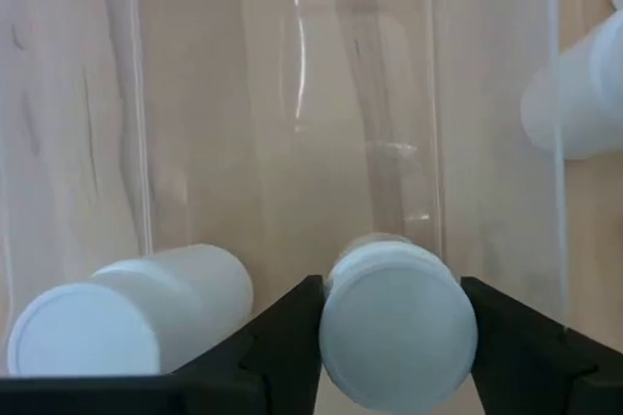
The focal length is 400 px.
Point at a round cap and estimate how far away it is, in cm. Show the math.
Pixel: (81, 335)
Opposite edges: (14, 329), (152, 329)
Size in the image = 152 - 14 = 138 px
True size ≈ 2.9 cm
Depth = focal length * true size / size in the image = 400 * 2.9 / 138 = 8.4 cm
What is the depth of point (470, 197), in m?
0.157
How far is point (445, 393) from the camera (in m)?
0.087
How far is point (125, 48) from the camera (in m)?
0.156
